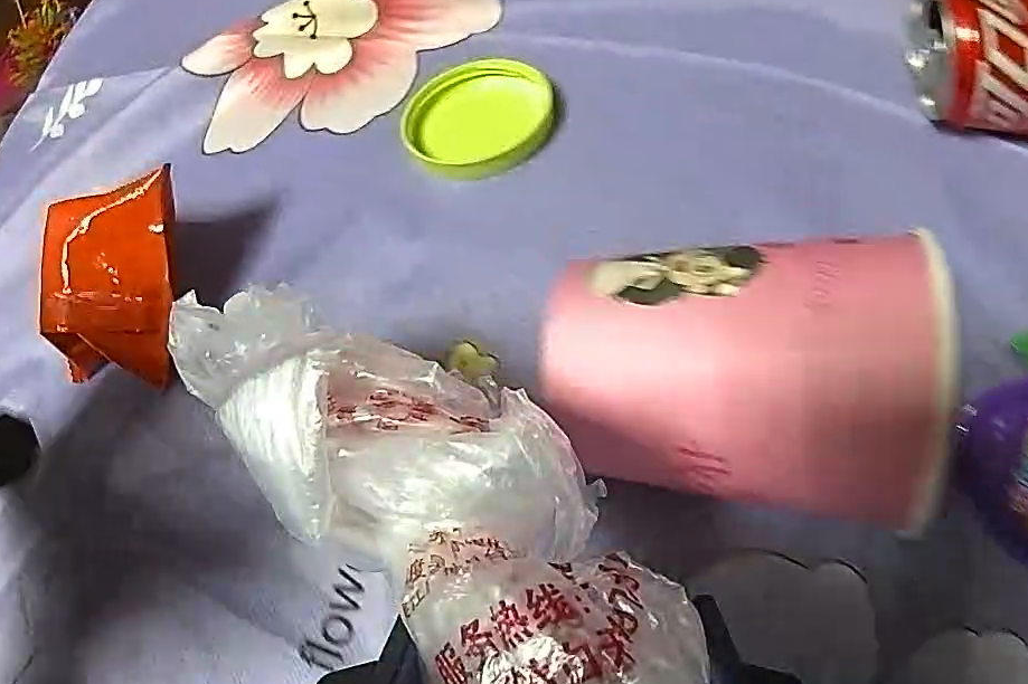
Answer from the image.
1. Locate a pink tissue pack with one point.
The camera can't see the pink tissue pack from here.
2. Point to a green lid, then give the depth in inches.
column 477, row 116, 9.2 in
3. narrower than 0.9 in, the pink paper cup at column 748, row 373? (yes/no)
No
4. Give the pixel coordinates of the purple flowered cloth.
column 739, row 150
